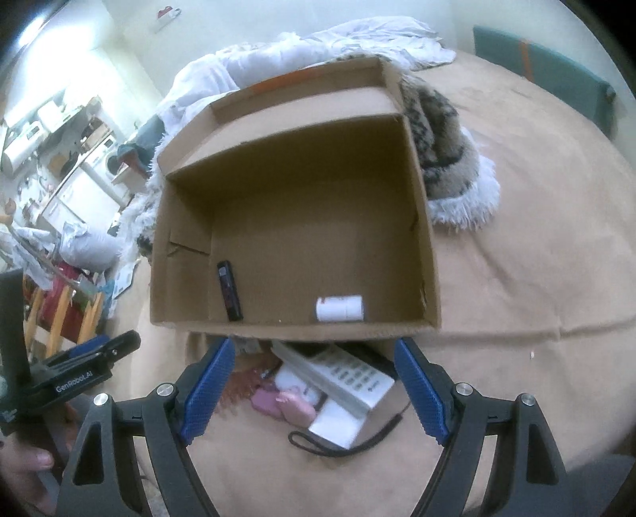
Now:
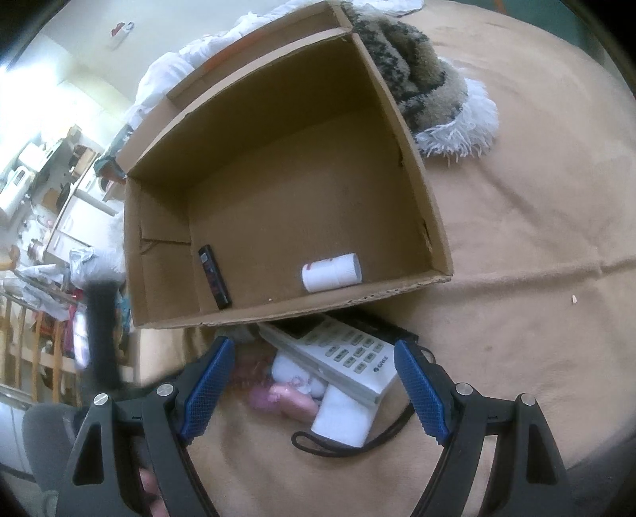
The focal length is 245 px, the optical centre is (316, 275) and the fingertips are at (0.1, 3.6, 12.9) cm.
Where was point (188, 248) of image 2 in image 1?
[207, 259]
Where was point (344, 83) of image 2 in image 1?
[383, 151]
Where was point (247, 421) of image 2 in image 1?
[245, 419]
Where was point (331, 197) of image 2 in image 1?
[350, 245]
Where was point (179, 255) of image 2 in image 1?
[199, 264]
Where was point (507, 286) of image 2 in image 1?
[480, 339]
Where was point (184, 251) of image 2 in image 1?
[204, 261]
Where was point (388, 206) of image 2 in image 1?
[396, 262]
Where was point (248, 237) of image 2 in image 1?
[269, 263]
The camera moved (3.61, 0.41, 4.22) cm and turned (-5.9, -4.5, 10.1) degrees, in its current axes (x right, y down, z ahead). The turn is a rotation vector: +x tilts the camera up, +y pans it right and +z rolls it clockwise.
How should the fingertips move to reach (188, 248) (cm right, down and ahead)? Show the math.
In image 1: (207, 259)
Lens distortion: too large to triangulate
Estimated depth ≈ 29.8 cm
Right of the camera ≈ -17.4 cm
Down from the camera ≈ -3.7 cm
From the fingertips = (right, down, depth) - fingertips = (-17.4, -3.7, 29.8) - (0.1, 3.6, 12.9) = (-17.5, -7.3, 16.9) cm
Between the fingers? no
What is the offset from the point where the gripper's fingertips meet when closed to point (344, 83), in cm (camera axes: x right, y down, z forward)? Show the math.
In image 1: (383, 151)
Lens distortion: significant, but it mostly cancels in the depth
Without the rotation = (383, 151) rotated by (5.9, 4.5, -10.1) degrees = (382, 101)
Parallax in x = 382 - 344 = 38 px
Pixels from centre = 382 - 316 = 66 px
Depth = (focal length * move right - pixels from centre * move ahead) / parallax = (245 * 3.61 - 66 * 4.22) / 38 = (884.45 - 278.52) / 38 = 605.93 / 38 = 15.9 cm
Right of the camera ≈ 2.4 cm
Down from the camera ≈ -16.3 cm
From the fingertips = (right, down, depth) - fingertips = (2.4, -16.3, 15.9) - (0.1, 3.6, 12.9) = (2.3, -19.9, 3.0) cm
Between the fingers? no
